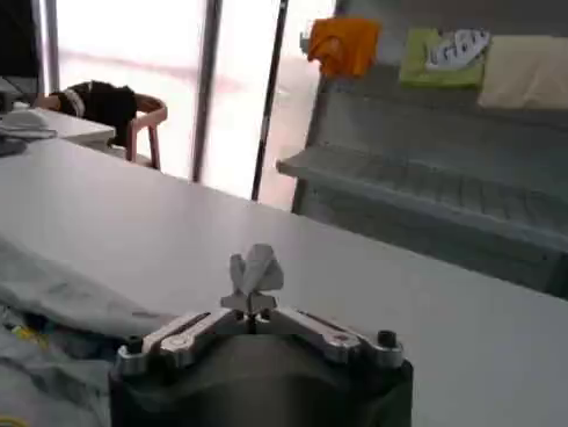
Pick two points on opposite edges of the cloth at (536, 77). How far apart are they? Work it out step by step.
True span ≈ 15.9 cm
Endpoints: (536, 36), (536, 108)
Span in the image = 108 - 36 = 72 px
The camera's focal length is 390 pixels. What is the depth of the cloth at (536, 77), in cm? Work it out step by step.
Depth = focal length · true span / span in the image = 390 · 15.9 / 72 = 86.1 cm
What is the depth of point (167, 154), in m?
2.257
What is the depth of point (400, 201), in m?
1.070
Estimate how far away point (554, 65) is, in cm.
84.8
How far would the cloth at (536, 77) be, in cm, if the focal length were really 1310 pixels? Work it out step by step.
Depth = focal length · true span / span in the image = 1310 · 15.9 / 72 = 289.3 cm
